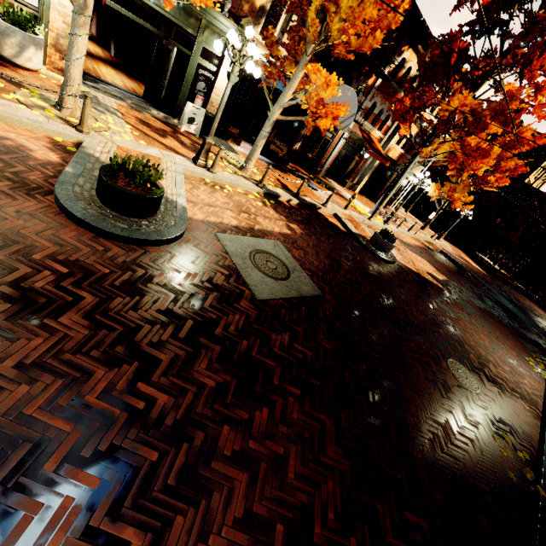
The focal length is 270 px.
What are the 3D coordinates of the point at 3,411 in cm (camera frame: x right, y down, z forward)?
(-222, 114, 225)

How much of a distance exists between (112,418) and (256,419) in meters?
1.55

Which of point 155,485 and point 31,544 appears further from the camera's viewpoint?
point 155,485

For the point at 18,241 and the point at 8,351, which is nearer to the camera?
the point at 8,351

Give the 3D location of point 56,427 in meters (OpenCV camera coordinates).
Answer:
(-1.85, 1.33, 2.34)

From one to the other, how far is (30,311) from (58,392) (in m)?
1.01

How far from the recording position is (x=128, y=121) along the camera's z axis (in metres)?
8.38

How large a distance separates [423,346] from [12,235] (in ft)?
27.8

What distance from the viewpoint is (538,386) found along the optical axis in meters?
9.25

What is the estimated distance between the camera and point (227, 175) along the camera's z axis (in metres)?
9.16

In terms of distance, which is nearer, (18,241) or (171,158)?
(18,241)

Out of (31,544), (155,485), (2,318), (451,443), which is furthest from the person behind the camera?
(451,443)

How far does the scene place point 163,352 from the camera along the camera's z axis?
3346 millimetres

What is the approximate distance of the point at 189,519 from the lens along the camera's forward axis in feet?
7.61

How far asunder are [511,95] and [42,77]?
16692mm

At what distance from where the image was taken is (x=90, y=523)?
203 cm

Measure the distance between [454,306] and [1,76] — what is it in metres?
16.2

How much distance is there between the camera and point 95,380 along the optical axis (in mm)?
2744

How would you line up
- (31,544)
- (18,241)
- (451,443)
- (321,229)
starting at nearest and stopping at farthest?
(31,544), (18,241), (451,443), (321,229)

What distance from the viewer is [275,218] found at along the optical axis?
878 cm

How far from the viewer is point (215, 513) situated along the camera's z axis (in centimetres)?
244

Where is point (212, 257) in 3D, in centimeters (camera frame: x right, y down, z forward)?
(-119, -31, 540)

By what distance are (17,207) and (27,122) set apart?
9.48ft
